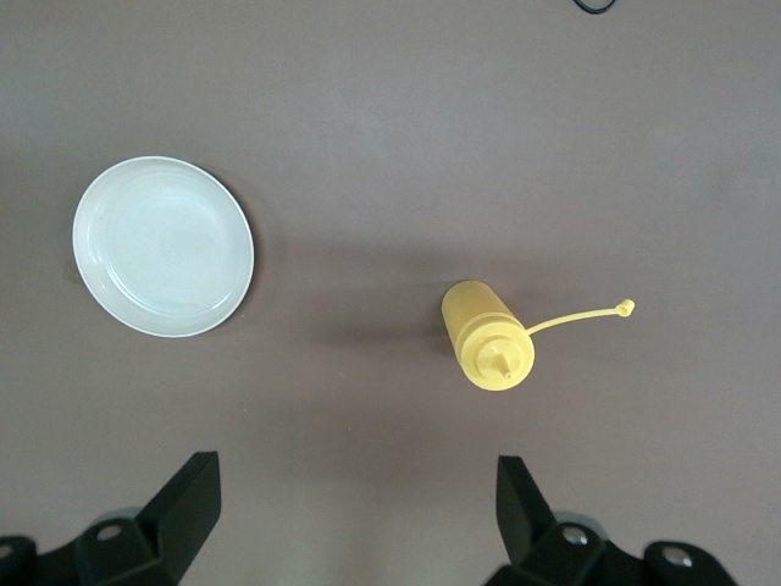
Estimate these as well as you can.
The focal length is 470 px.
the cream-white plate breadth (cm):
19.8
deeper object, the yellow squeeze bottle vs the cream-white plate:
cream-white plate
